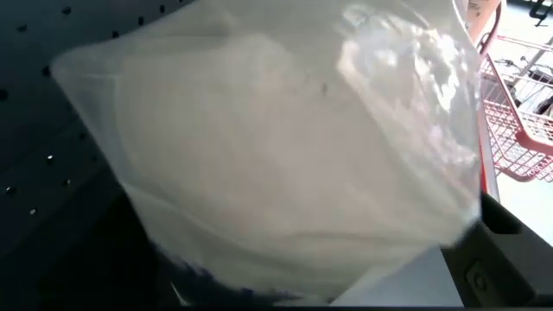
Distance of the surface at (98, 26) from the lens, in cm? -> 17.1cm
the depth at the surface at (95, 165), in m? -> 0.208m
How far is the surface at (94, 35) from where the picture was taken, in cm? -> 17.1cm
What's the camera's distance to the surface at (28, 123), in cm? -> 15.4cm
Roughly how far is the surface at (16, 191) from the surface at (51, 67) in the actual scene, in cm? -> 7.3cm
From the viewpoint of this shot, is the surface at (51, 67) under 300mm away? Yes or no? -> yes
